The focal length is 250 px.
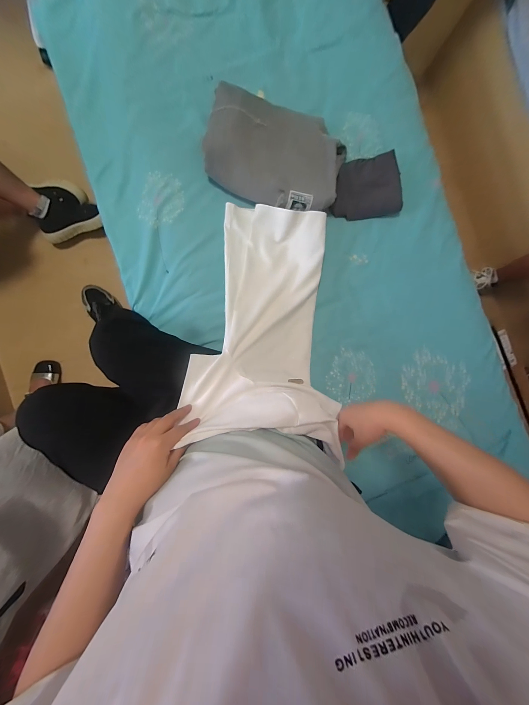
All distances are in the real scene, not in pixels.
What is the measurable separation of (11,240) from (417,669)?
1483 mm

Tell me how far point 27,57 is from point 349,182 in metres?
1.573

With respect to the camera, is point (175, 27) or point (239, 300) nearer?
point (239, 300)

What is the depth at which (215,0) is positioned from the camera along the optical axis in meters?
0.730

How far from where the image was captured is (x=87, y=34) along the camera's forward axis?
665 mm

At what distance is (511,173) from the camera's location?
119.0cm

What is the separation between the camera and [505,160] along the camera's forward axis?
1197mm

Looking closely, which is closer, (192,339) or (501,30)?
(192,339)

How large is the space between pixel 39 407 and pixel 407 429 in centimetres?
70.2

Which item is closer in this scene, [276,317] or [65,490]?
[276,317]

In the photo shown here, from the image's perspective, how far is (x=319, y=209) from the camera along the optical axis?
68.7cm

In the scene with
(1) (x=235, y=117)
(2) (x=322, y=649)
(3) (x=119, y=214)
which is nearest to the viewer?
(2) (x=322, y=649)

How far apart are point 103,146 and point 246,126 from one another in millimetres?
383

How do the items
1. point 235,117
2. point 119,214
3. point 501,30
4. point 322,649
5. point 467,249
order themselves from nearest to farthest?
point 322,649 < point 235,117 < point 119,214 < point 501,30 < point 467,249

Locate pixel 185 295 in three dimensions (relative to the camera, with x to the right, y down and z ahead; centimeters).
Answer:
(-21.6, -15.5, 67.6)

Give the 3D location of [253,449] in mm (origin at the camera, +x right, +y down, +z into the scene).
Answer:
(-17, 155, 397)

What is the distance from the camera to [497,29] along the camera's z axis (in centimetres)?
107.5

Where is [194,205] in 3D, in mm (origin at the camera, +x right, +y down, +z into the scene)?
(-187, -393, 662)

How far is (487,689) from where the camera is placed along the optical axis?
139mm

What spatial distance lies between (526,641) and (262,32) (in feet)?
4.160

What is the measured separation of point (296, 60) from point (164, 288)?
31.13 inches

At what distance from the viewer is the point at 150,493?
0.366 m

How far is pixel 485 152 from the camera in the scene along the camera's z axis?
1.257 m
